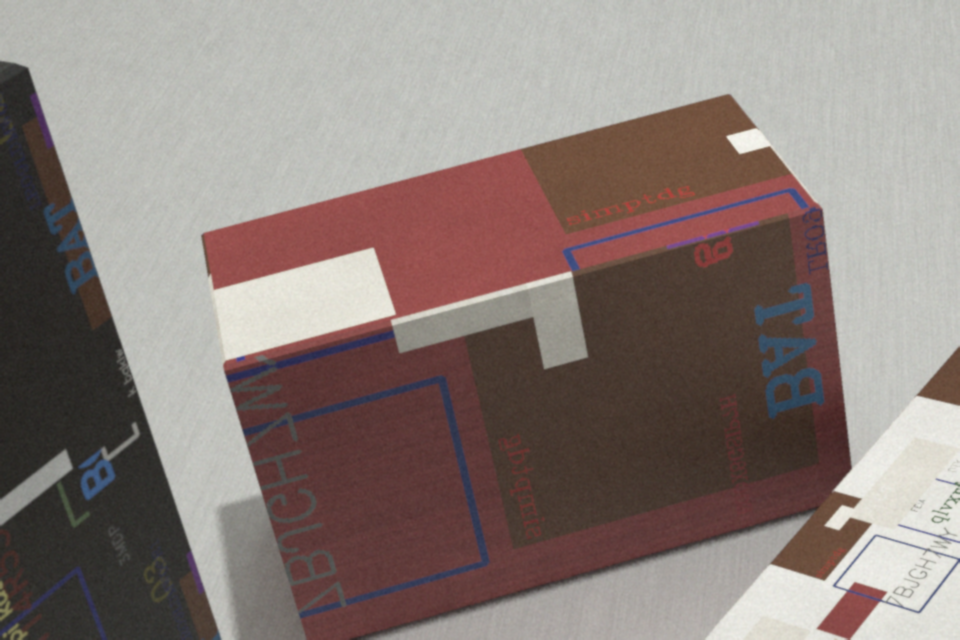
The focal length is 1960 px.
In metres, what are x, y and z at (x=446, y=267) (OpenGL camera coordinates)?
(-0.007, 0.011, -0.406)

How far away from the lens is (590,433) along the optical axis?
41.4 cm

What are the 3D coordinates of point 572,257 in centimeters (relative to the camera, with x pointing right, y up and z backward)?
(1.9, 1.3, -39.9)

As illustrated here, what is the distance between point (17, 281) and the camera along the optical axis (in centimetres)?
21.1

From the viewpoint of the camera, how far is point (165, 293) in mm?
579

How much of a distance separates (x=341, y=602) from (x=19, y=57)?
40.9 centimetres

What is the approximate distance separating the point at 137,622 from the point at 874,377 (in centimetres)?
27.7

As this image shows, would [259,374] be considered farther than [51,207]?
Yes

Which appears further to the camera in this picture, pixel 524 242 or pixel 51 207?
pixel 524 242

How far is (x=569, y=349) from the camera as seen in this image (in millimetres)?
403

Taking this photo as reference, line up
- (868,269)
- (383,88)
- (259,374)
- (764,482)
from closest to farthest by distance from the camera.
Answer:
(259,374) → (764,482) → (868,269) → (383,88)

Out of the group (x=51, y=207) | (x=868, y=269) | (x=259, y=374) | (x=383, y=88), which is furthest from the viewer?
(x=383, y=88)

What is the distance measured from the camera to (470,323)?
15.55 inches

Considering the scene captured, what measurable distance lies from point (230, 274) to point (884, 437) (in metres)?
0.144

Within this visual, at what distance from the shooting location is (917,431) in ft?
1.361

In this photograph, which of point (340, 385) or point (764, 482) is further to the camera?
point (764, 482)

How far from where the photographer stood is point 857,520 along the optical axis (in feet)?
1.292

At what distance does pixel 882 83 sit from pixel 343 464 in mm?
273

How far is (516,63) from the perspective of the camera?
672 millimetres

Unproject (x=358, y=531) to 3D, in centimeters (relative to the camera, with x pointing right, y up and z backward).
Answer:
(-2.6, -4.5, -41.4)

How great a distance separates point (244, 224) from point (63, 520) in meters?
0.222

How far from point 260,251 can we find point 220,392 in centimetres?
10.7

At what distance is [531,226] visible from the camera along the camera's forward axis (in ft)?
1.357
